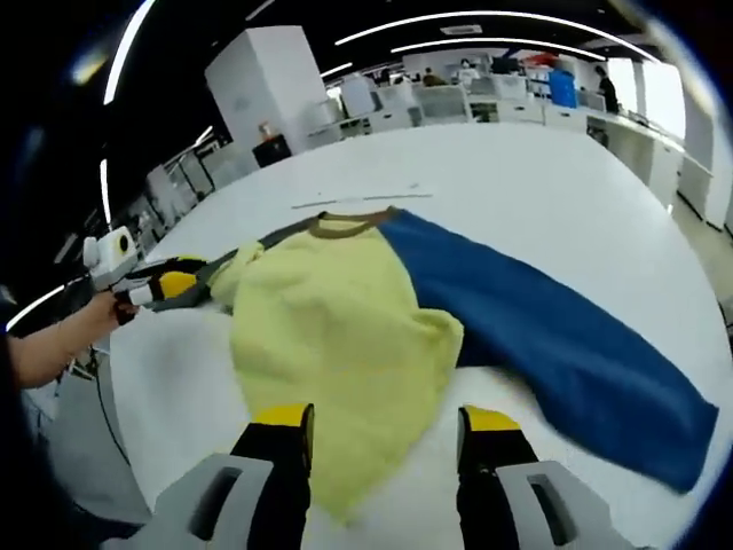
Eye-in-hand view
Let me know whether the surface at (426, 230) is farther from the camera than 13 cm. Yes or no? Yes.
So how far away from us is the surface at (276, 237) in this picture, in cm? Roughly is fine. Approximately 37 cm.
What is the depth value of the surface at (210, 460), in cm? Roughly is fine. Approximately 5 cm.
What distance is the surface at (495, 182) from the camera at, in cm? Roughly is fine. Approximately 30 cm.
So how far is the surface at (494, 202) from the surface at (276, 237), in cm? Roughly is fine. Approximately 33 cm.
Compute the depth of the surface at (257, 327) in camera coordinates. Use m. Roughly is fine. Approximately 0.18 m.
